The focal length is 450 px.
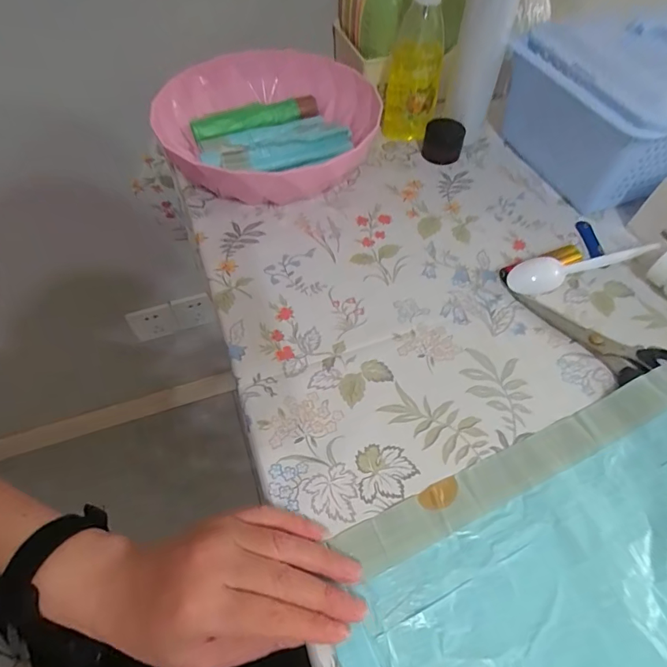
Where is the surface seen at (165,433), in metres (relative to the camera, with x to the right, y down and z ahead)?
(-0.431, 0.258, 1.148)

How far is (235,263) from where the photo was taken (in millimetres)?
423

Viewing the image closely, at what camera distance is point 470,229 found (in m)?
0.453

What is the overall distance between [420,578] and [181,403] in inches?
38.05

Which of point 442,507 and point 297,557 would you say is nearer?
point 297,557

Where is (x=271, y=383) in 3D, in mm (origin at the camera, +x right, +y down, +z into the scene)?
(-49, 39, 349)

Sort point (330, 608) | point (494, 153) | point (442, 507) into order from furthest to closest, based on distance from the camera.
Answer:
point (494, 153) > point (442, 507) > point (330, 608)

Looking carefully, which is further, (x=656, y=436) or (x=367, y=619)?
(x=656, y=436)

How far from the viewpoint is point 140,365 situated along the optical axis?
3.191 feet

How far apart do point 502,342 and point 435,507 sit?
0.152m

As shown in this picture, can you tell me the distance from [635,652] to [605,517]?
0.071 meters

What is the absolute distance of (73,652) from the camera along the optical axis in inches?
17.60

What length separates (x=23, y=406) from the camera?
927 millimetres

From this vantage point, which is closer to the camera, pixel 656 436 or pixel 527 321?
pixel 656 436

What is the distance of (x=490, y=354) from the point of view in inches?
14.43

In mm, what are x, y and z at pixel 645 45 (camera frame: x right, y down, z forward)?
(306, -282, 439)

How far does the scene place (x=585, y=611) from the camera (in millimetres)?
260

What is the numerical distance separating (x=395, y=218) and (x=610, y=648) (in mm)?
377

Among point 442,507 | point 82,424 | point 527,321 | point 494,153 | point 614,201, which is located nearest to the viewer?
point 442,507

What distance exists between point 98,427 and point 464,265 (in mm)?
1007

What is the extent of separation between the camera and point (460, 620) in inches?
10.16

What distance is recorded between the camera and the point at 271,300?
0.399m

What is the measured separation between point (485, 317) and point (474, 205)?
15.2 centimetres
